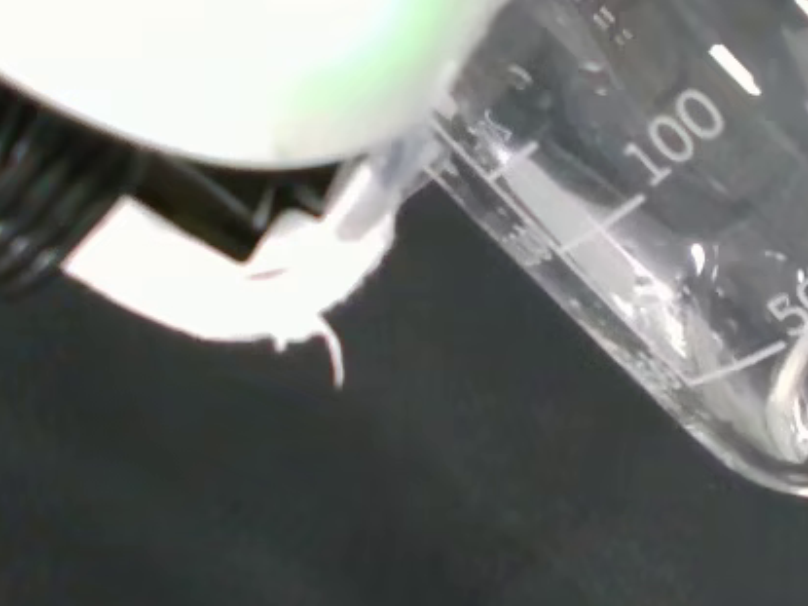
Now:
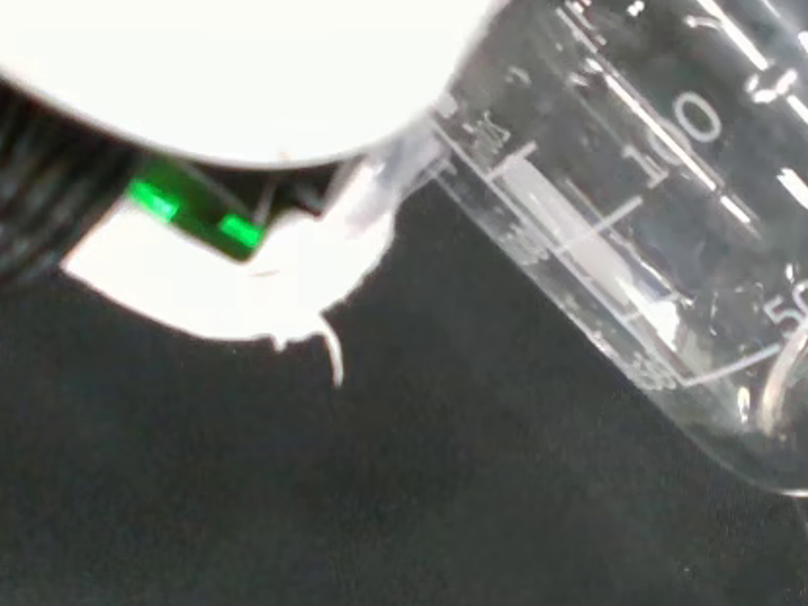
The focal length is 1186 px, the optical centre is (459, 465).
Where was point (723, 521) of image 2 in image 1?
out of view
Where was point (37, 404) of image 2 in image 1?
[15, 585]
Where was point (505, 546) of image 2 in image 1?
out of view
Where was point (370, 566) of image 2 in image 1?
out of view
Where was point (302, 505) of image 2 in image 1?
out of view
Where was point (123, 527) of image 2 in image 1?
out of view
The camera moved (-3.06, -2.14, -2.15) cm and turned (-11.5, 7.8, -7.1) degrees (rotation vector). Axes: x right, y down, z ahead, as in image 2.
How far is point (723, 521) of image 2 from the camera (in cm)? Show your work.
In image 1: out of view, so can't triangulate
Depth by eye ≈ 26.3 cm
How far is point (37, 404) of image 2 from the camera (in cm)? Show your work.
In image 1: (15, 585)
Lens distortion: small
Without the rotation = (15, 585) rotated by (11.5, -7.8, 7.1) degrees = (-180, 276)
Parallax in x = -180 - 37 = -217 px
Pixels from centre = -180 - 459 = -639 px
Depth = (focal length · move right - pixels from centre · move ahead) / parallax = (1186 · (-3.06) - (-639) · (-2.15)) / (-217) = (-3629.16 - 1373.85) / (-217) = -5003.01 / (-217) = 23.1 cm
